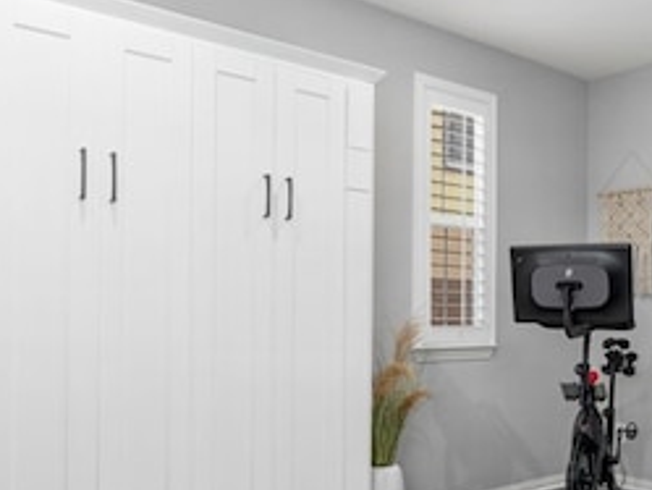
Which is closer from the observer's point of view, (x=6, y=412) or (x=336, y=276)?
(x=6, y=412)

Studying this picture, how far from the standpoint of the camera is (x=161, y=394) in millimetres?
2973

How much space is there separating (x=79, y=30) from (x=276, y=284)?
1.16m

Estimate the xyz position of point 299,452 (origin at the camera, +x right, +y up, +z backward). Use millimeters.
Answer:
(-94, -900, -3237)

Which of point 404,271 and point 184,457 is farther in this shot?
point 404,271

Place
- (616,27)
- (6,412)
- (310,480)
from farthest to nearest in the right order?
(616,27) → (310,480) → (6,412)

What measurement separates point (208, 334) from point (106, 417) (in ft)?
1.56

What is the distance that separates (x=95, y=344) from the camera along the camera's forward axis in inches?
113

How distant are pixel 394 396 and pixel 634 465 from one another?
2.00m

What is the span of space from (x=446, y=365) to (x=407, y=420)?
427 mm

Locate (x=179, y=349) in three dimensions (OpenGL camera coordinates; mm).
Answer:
(-532, -416, -3023)

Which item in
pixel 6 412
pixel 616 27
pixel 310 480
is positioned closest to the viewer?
pixel 6 412

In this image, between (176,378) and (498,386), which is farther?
(498,386)

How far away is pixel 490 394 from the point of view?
14.7 ft

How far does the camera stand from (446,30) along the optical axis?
176 inches

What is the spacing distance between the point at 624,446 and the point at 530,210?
1712 millimetres

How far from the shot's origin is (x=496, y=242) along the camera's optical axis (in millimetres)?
4586

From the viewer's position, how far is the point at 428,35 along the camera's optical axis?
4.43m

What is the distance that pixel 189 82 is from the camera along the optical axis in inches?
124

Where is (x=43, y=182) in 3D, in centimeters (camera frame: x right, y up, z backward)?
(-93, 20, -286)

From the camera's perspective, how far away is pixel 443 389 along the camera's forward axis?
4292 mm

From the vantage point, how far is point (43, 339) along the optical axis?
2.80 metres

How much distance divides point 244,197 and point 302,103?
0.50 meters
